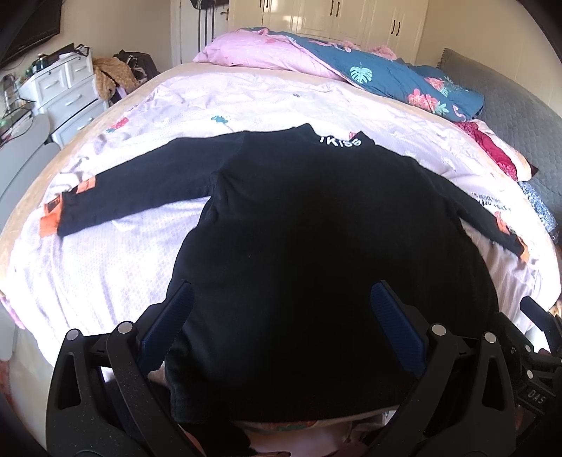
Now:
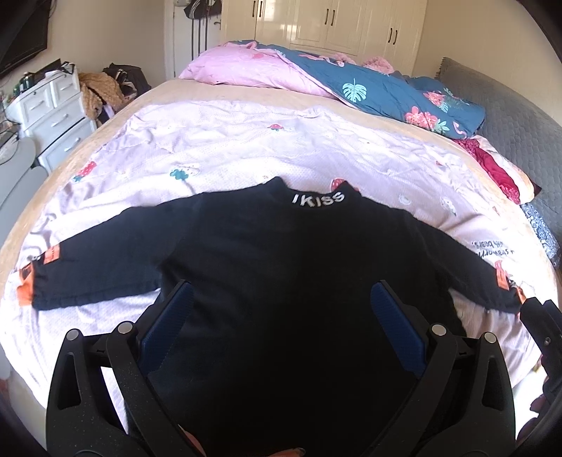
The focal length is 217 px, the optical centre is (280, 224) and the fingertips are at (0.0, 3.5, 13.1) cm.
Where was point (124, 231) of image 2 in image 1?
[171, 156]
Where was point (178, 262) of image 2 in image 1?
[231, 173]
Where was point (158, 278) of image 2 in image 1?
[212, 184]
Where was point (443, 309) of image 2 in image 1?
[452, 228]
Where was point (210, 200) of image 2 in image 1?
[251, 136]
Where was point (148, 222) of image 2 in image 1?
[197, 148]
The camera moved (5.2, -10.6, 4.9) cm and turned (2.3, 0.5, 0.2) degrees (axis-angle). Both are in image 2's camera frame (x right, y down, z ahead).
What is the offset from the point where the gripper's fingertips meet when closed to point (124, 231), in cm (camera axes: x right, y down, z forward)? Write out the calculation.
Same point in image 1: (171, 156)
Lens distortion: too large to triangulate
Estimated depth ≈ 25.4 cm
Right of the camera ≈ -22.6 cm
Down from the camera ≈ 1.1 cm
From the fingertips = (right, down, depth) - fingertips = (-22.6, 1.1, 25.4) - (0.0, 3.5, 13.1) = (-22.6, -2.4, 12.3) cm
Between the fingers? no
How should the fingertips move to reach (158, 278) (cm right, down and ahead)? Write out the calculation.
Same point in image 1: (212, 184)
Lens distortion: too large to triangulate
Estimated depth ≈ 21.6 cm
Right of the camera ≈ -14.0 cm
Down from the camera ≈ 6.3 cm
From the fingertips = (right, down, depth) - fingertips = (-14.0, 6.3, 21.6) - (0.0, 3.5, 13.1) = (-14.0, 2.8, 8.5) cm
Between the fingers? no
